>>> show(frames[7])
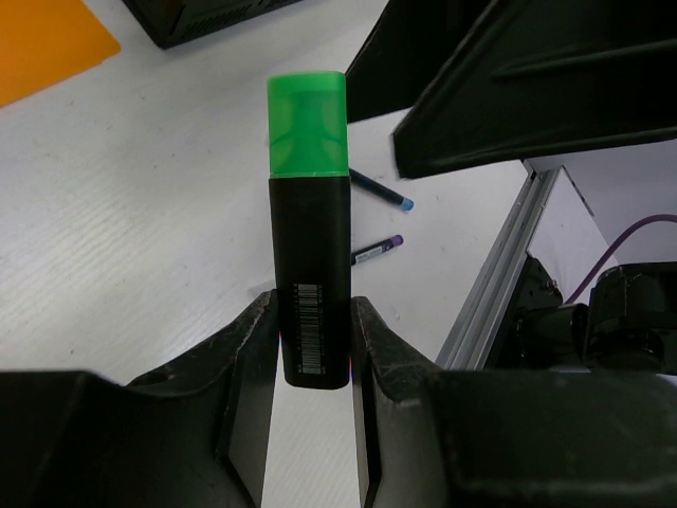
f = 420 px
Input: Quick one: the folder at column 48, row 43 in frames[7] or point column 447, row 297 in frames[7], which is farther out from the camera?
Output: Looks like point column 447, row 297 in frames[7].
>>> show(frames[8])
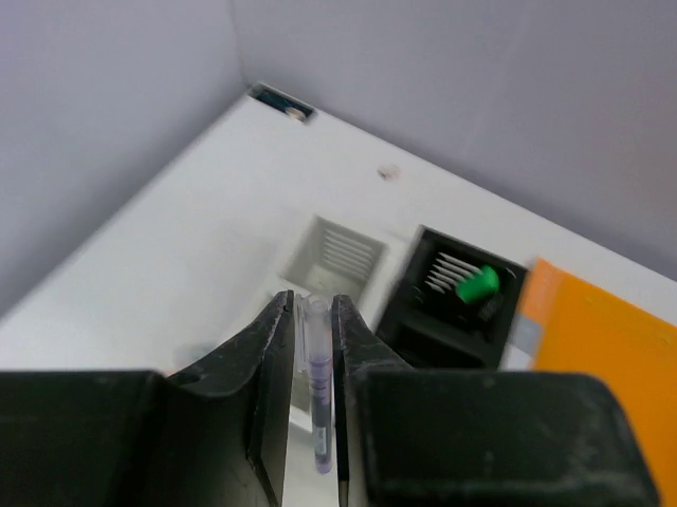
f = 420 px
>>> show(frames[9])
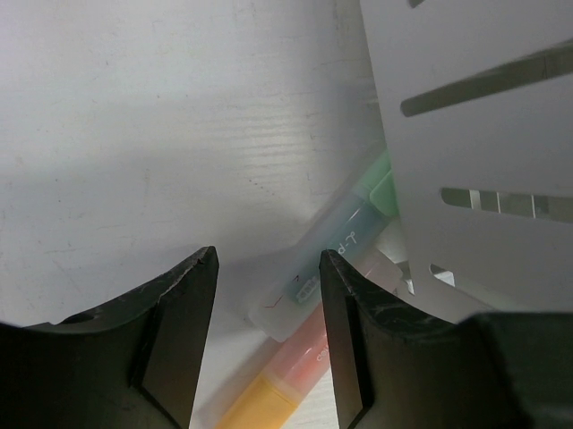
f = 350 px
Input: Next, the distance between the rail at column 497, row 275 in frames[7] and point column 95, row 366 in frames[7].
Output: 37.3 cm
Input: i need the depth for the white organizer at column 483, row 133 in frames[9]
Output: Close to 9.1 cm.
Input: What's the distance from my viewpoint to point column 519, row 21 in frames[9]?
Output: Approximately 7.4 cm.
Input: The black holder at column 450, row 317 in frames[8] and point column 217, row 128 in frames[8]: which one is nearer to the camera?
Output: Closer: the black holder at column 450, row 317 in frames[8]
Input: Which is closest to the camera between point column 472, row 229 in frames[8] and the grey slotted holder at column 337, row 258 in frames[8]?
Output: The grey slotted holder at column 337, row 258 in frames[8].
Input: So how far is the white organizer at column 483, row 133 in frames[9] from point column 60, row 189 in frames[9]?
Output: That's roughly 15.4 cm.
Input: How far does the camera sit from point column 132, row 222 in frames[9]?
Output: Somewhere near 15.0 cm.
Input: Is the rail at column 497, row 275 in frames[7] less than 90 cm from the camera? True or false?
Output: True.
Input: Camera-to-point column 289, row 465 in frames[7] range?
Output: About 24.9 cm.
